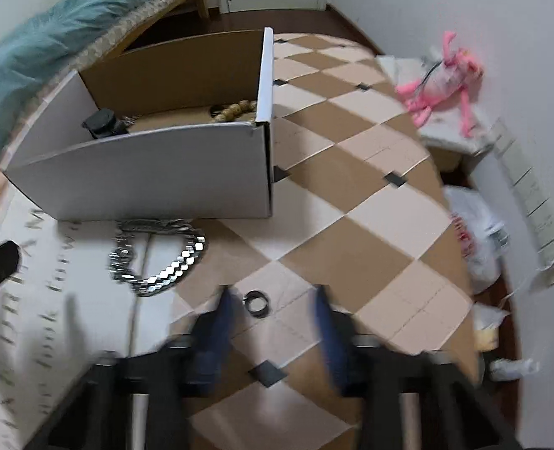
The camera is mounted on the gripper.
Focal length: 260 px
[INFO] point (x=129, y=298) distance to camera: 0.127 m
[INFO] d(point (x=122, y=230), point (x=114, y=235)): 0.007 m
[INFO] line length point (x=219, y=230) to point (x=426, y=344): 0.136 m
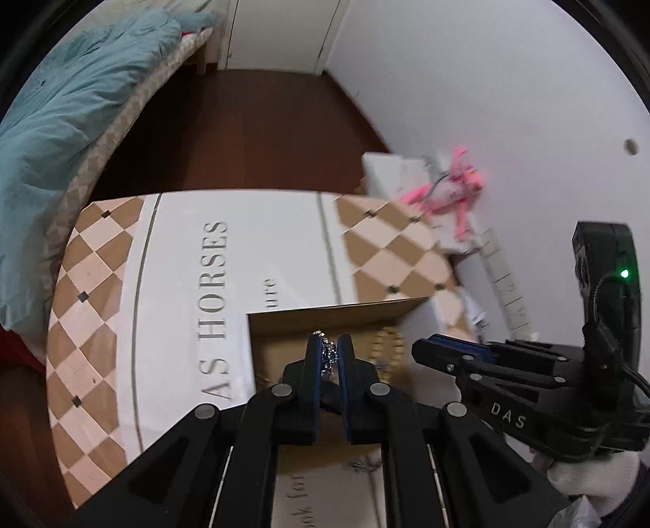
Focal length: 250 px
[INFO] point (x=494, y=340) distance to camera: 0.732 m
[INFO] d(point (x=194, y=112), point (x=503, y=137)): 1.522 m
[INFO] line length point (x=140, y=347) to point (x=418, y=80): 1.344 m
